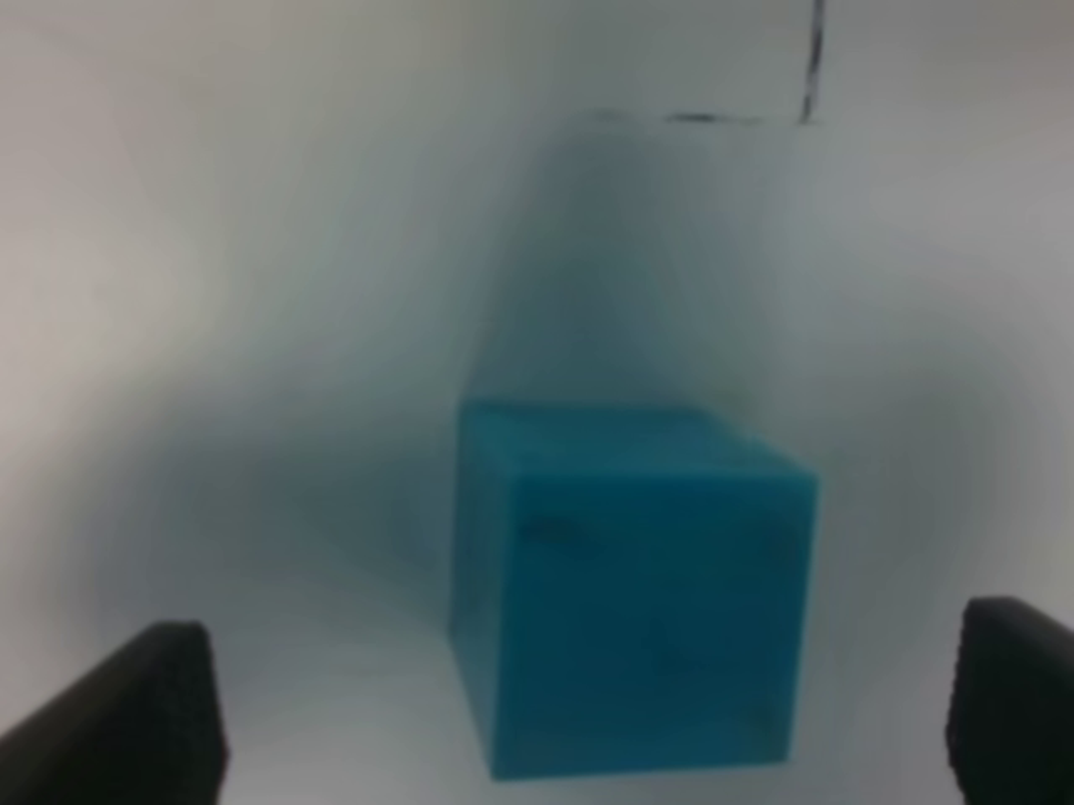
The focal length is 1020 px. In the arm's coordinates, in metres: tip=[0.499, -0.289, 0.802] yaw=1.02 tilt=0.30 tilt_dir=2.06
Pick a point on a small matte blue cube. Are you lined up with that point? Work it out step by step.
Small matte blue cube: at (636, 587)
Where the gripper would land: (556, 649)
Gap right in the image: about 0.010 m
Gap up in the image: about 0.007 m
Image right, in the arm's axes = (cos(yaw), sin(yaw)) = (cos(1.02), sin(1.02)) = (0.523, 0.852)
Image up, in the arm's axes = (-sin(yaw), cos(yaw)) = (-0.852, 0.523)
Move = gap right * image right + gap up * image up = 0.010 * (0.523, 0.852) + 0.007 * (-0.852, 0.523) = (-0.001, 0.012) m
New position = tip + move = (0.499, -0.289) + (-0.001, 0.012) = (0.498, -0.277) m
Distance to move = sqrt((-0.001)^2 + 0.012^2) = 0.012 m
Lined up (within 0.02 m)? 0.012 < 0.02, so yes
